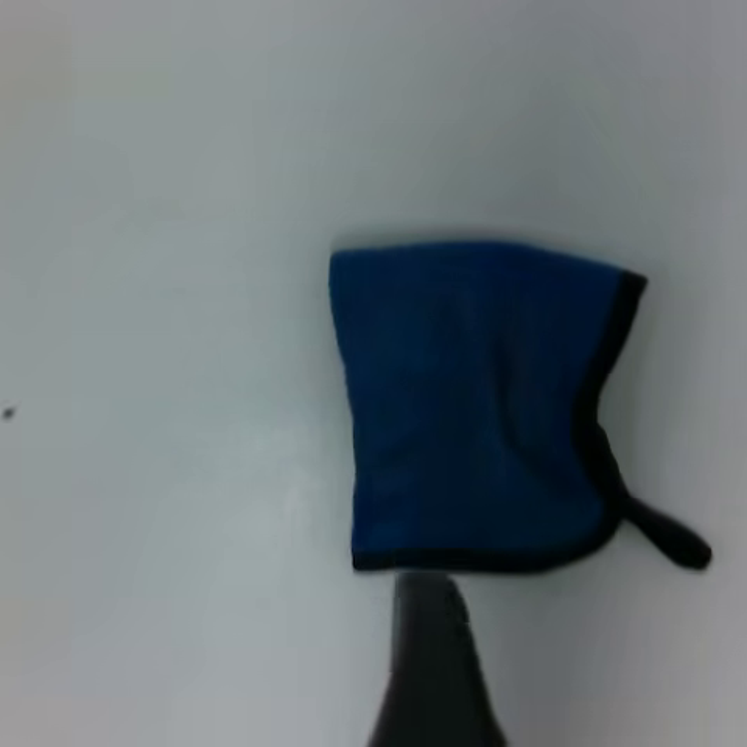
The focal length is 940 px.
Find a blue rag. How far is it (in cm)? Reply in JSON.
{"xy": [480, 346], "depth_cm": 32.1}
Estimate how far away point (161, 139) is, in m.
0.33
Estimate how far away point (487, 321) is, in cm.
32.1
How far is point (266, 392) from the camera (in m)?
0.34
